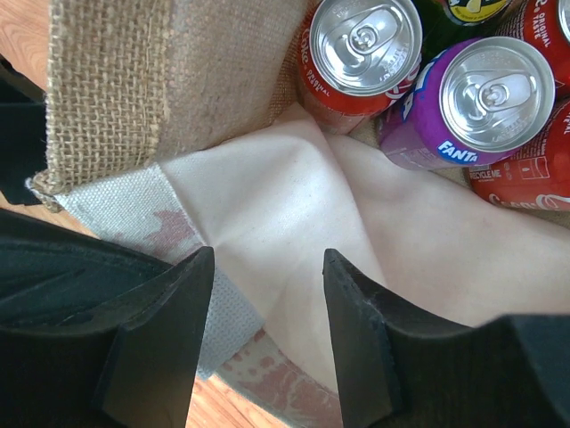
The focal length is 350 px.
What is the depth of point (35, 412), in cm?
4.8
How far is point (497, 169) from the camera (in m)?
0.217
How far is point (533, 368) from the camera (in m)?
0.031
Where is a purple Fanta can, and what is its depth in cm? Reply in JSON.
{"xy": [482, 98], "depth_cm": 16.3}
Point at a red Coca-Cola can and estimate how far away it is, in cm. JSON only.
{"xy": [359, 46], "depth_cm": 16.6}
